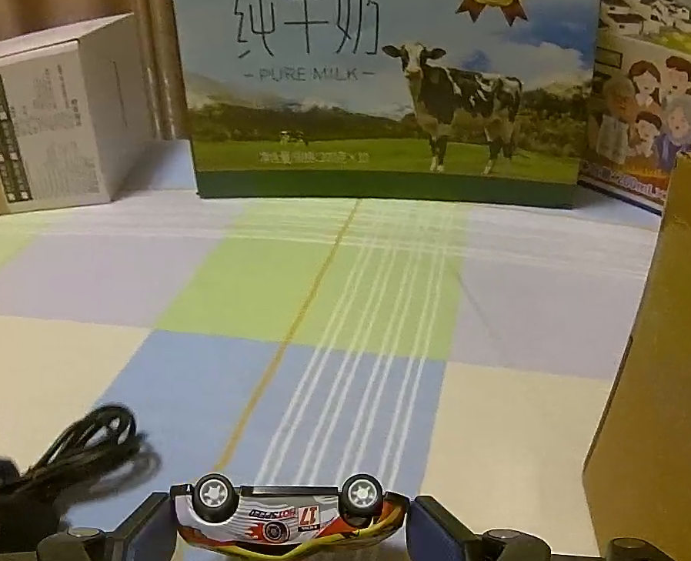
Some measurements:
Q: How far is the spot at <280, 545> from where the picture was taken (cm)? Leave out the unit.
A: 12.2
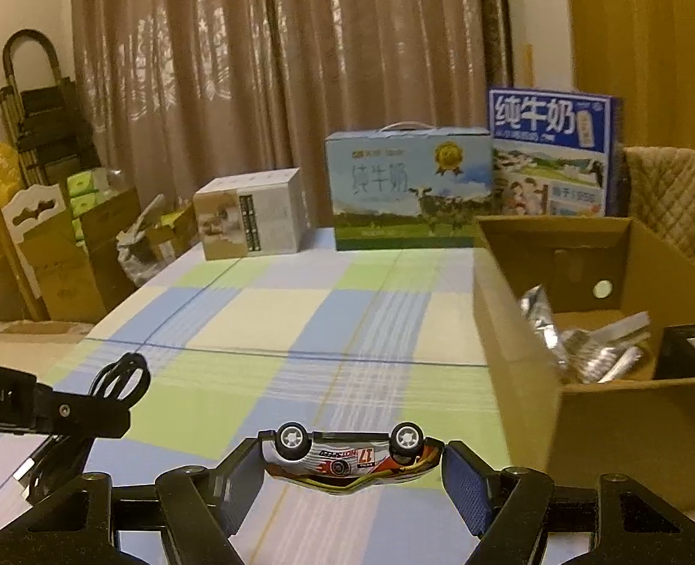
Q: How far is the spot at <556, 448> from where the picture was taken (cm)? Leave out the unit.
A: 22.0
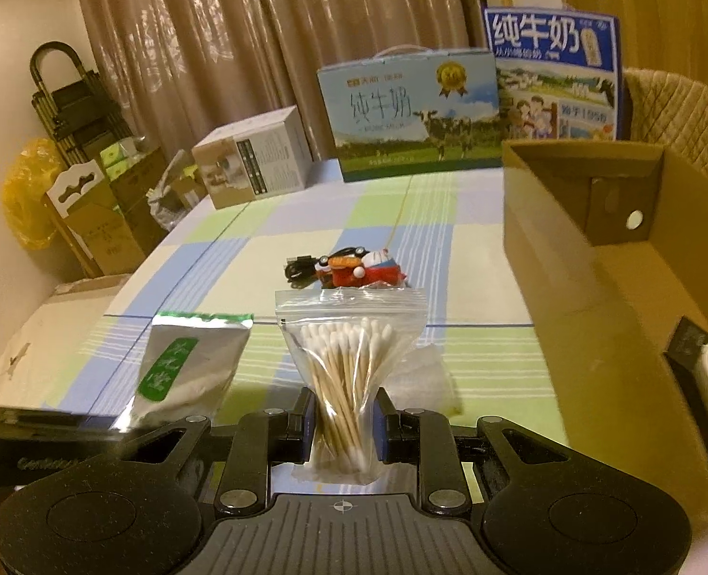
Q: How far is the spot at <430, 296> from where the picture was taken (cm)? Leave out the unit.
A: 34.3
